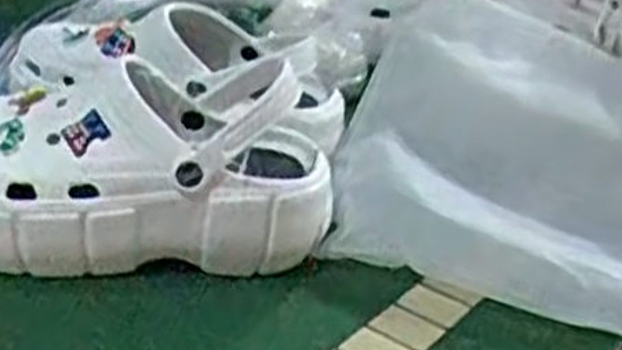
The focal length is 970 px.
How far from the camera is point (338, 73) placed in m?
0.925

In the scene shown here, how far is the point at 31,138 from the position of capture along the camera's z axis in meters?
0.607

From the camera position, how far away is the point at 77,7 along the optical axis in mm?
1004

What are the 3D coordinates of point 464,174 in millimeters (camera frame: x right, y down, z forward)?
(112, -1, 717)

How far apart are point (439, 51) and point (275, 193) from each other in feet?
0.829

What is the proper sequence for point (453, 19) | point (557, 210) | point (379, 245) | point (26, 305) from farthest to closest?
point (453, 19)
point (557, 210)
point (379, 245)
point (26, 305)

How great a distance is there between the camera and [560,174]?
0.734 meters

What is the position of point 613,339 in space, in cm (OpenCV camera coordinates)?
(18.5, 10.0, 60.8)

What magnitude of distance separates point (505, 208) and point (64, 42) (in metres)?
0.361

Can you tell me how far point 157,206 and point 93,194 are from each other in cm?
4.0

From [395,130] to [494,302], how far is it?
171mm

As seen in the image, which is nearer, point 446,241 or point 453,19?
point 446,241

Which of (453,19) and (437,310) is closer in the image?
(437,310)

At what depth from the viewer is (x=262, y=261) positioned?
635 millimetres

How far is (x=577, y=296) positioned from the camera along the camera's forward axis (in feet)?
2.014

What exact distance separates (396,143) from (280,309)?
17.2 centimetres

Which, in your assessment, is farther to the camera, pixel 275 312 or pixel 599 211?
pixel 599 211

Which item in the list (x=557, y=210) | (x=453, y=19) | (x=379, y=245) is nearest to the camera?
(x=379, y=245)

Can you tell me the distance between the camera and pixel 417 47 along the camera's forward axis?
2.738 ft

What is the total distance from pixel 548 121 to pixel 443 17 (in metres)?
0.128

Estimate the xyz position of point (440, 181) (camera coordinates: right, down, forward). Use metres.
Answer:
(0.091, 0.004, 0.691)

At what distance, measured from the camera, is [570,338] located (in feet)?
1.994

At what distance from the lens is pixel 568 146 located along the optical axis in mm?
746
